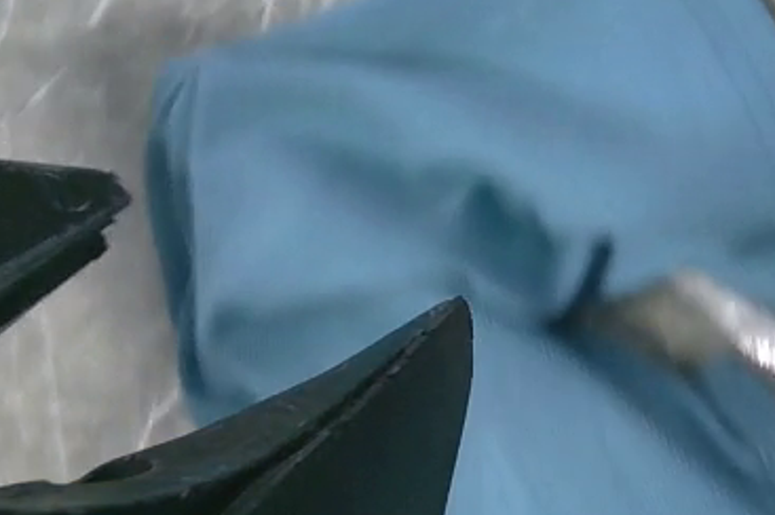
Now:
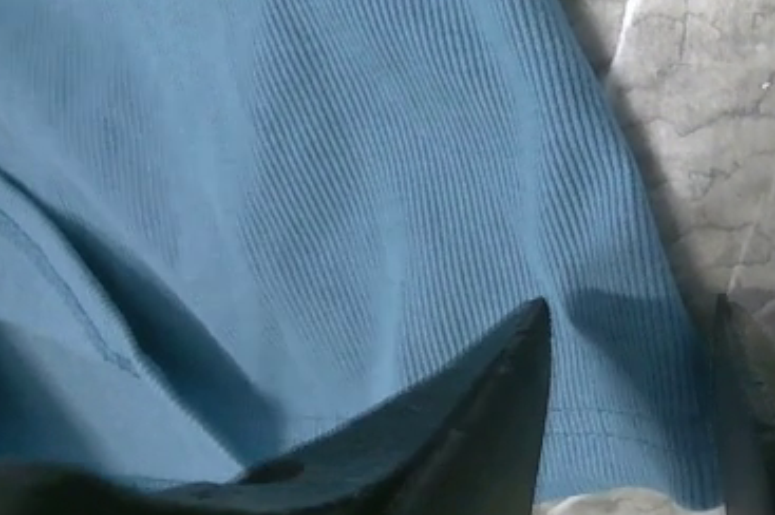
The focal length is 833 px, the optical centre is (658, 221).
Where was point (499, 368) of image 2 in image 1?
on the gripper
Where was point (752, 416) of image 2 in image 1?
on the gripper
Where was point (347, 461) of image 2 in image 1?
on the gripper
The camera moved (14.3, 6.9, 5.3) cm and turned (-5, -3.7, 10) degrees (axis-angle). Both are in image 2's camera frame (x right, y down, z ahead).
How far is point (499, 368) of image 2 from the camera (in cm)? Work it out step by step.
Match in image 1: it moves with the camera, so can't triangulate
Estimated depth ≈ 11.0 cm
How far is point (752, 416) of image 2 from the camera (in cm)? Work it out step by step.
Match in image 1: it moves with the camera, so can't triangulate
Estimated depth ≈ 9.3 cm
